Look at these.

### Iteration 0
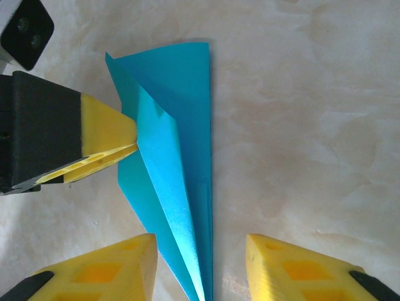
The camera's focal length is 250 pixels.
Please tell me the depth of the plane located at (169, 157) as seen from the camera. I'd say 15.8 centimetres.
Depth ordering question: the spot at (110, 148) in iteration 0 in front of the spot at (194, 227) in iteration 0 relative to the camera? Yes
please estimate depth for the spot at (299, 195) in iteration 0 About 14.0 centimetres.

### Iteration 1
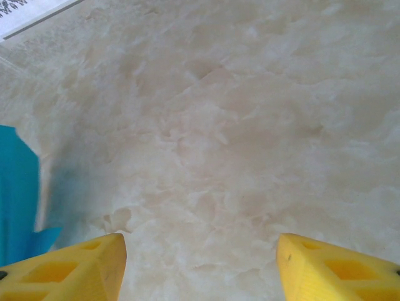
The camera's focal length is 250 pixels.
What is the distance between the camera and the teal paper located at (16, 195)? It's about 24.1 centimetres away.
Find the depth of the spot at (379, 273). About 6.2 centimetres.
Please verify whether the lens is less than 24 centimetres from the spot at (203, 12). No
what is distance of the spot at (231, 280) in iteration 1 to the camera 19.9 centimetres or so.
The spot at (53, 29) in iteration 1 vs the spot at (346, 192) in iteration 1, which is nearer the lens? The spot at (346, 192) in iteration 1 is nearer the lens.
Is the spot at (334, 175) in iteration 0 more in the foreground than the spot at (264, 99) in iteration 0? Yes
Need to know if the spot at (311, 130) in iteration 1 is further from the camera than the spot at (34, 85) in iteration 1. No
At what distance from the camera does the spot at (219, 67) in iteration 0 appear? It's roughly 17.4 centimetres from the lens.
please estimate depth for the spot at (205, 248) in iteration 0 It's roughly 16.1 centimetres from the lens.
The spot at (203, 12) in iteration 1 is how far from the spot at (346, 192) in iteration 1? About 27.6 centimetres.
